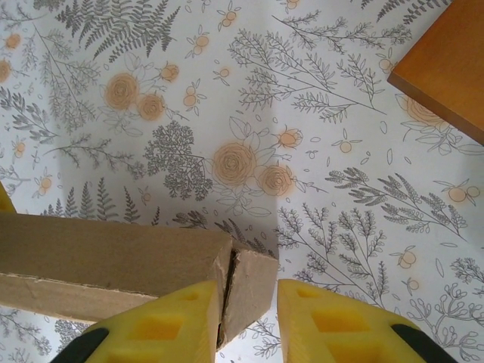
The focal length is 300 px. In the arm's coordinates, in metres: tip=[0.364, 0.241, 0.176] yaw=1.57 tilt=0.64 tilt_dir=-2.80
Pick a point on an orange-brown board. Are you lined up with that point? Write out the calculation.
Orange-brown board: pixel (446, 72)
Where the gripper would land, going straight down: (291, 252)
Gap right in the image ≈ 0.123 m
Gap up in the image ≈ 0.133 m
Image right, in the arm's axes = (cos(yaw), sin(yaw)) = (cos(1.57), sin(1.57)) = (0.001, 1.000)
Image up, in the arm's axes = (-sin(yaw), cos(yaw)) = (-1.000, 0.001)
Move = gap right · image right + gap up · image up = 0.123 · (0.001, 1.000) + 0.133 · (-1.000, 0.001) = (-0.133, 0.123) m
New position = tip + move = (0.364, 0.241) + (-0.133, 0.123) = (0.231, 0.364) m
Length of the move = √((-0.133)² + 0.123²) = 0.181 m
Lined up (within 0.02 m)? 0.181 ≥ 0.02, so no
